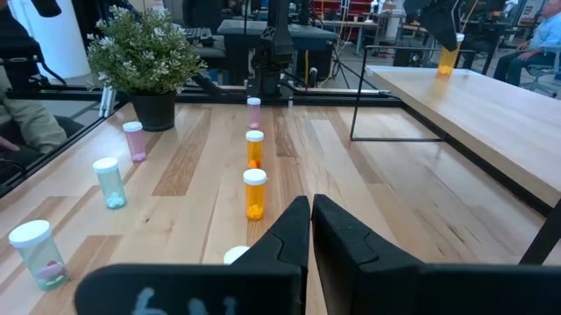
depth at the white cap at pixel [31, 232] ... 23.2 centimeters
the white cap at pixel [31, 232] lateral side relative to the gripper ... Left
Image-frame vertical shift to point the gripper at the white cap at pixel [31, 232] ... Down
